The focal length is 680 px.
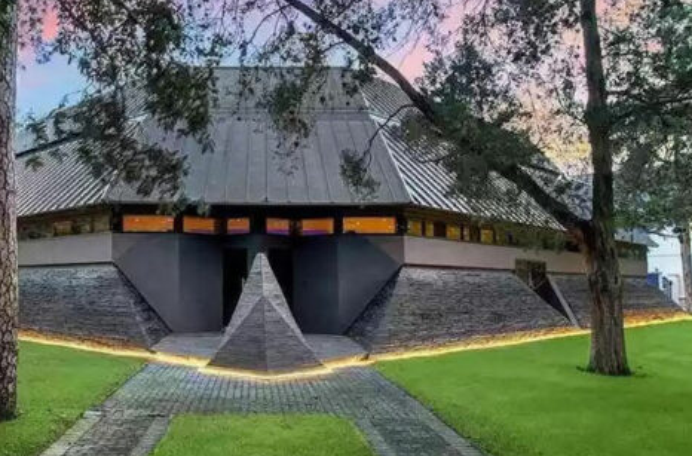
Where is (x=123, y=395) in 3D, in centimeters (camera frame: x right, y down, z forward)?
(-390, 294, 1166)

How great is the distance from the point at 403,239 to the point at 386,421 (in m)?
11.1

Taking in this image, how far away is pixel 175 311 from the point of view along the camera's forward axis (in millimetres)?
20390

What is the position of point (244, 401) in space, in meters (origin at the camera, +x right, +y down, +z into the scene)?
(-1.77, 2.99, 11.70)

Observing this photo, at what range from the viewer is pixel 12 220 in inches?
370

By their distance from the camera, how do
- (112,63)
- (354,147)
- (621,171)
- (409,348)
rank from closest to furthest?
(112,63), (621,171), (409,348), (354,147)

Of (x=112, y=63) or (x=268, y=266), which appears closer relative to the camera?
(x=112, y=63)

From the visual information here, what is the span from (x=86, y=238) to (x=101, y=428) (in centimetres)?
1294

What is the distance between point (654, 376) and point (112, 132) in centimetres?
1167

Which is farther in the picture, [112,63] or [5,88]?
[5,88]

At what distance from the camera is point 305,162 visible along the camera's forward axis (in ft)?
73.5

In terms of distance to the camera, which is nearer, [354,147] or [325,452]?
[325,452]

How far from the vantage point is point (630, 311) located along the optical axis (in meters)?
31.8

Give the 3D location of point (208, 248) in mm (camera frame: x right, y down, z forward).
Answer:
(-4428, 665, 21471)

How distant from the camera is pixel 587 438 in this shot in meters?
8.88

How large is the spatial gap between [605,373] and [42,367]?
1170 cm

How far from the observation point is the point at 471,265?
23.7 meters

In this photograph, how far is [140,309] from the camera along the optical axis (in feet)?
63.9

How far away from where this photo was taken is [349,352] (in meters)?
18.5

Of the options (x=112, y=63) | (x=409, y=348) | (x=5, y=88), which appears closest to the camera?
(x=112, y=63)

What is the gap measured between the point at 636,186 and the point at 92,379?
12275 millimetres

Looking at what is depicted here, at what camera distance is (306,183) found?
21.6 meters

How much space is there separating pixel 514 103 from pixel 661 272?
47.5 meters
